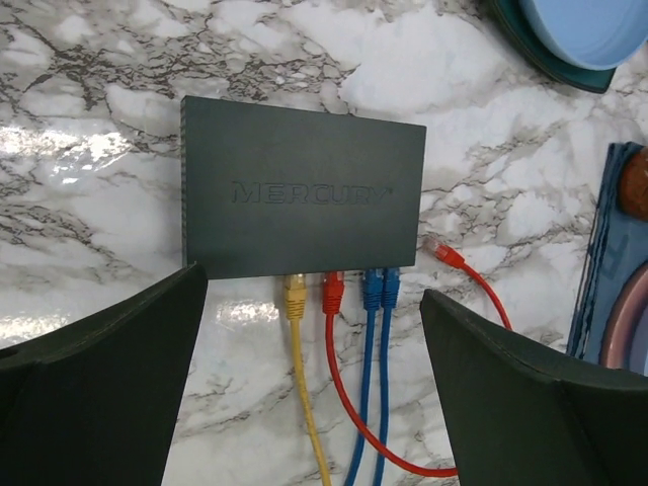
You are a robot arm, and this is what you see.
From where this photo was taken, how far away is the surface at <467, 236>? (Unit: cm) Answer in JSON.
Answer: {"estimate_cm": 34.1}
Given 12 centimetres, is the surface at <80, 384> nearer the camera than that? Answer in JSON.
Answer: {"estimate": true}
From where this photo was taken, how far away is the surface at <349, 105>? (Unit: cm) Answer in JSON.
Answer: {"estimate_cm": 27.1}
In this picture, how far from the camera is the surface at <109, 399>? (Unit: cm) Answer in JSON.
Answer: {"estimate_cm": 8.3}
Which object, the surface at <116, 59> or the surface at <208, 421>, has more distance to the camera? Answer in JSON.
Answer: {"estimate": "surface at <208, 421>"}
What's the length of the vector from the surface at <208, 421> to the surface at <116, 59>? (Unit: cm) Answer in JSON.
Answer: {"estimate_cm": 22.7}
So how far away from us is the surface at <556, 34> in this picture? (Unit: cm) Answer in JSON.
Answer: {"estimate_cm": 32.4}
